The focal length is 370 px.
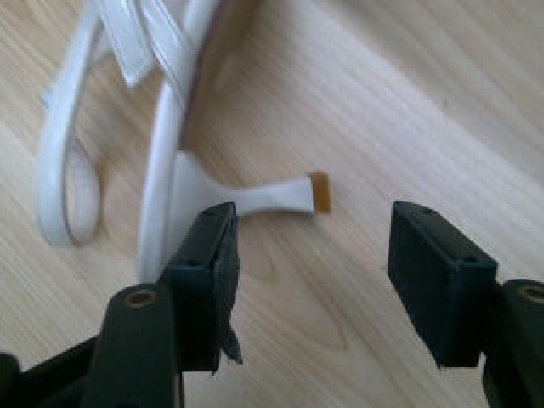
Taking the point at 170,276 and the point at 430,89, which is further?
the point at 430,89

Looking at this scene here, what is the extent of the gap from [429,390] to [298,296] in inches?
2.51

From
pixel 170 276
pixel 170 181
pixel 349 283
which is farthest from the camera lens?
pixel 349 283

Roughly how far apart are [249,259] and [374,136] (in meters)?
0.074

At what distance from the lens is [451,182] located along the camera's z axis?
15.3cm

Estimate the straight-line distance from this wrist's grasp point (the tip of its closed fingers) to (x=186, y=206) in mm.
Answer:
39

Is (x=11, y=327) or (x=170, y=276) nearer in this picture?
(x=170, y=276)

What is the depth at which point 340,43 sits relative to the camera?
0.161m

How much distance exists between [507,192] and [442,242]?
0.327ft

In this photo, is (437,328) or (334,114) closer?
(437,328)

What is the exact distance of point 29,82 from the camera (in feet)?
0.538

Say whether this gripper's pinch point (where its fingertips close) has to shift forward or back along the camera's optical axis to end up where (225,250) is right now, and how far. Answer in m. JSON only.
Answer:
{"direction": "back", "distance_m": 0.031}

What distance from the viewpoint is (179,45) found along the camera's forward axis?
101 mm

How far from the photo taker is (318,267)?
151 millimetres

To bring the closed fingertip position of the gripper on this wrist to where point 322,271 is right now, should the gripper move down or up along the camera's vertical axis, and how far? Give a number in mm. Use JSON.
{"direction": "down", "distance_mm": 21}

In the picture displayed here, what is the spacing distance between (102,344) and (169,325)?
0.033 feet

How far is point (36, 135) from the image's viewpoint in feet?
0.530

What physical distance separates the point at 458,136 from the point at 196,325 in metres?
0.135

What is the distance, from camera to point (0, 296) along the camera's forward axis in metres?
0.155

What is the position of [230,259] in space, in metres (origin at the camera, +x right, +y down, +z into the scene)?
(-0.009, 0.013, 0.086)

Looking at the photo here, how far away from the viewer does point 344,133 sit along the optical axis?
0.157m

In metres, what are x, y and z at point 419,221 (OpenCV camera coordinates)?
(0.034, 0.004, 0.085)

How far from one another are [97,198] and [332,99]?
0.107 m

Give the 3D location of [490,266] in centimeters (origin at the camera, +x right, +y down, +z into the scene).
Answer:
(4.1, 1.2, 6.7)

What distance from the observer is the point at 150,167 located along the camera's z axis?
105 millimetres

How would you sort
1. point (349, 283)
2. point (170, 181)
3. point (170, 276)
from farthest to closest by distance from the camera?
1. point (349, 283)
2. point (170, 181)
3. point (170, 276)

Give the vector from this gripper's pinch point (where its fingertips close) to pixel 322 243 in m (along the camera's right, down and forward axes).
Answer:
(0.008, 0.010, 0.040)
